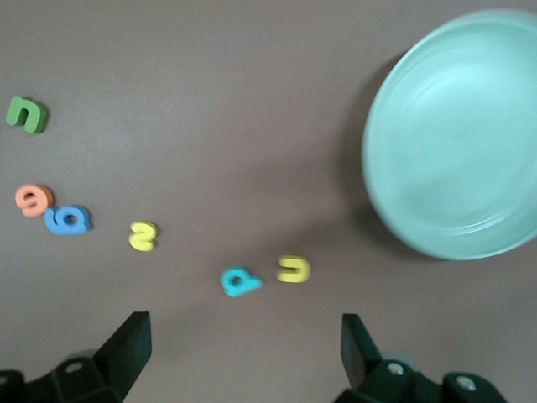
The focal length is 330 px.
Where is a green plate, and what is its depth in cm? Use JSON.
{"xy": [450, 150], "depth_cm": 28.5}
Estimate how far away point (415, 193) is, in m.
0.289
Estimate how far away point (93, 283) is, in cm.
29.7
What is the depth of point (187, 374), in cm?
32.1
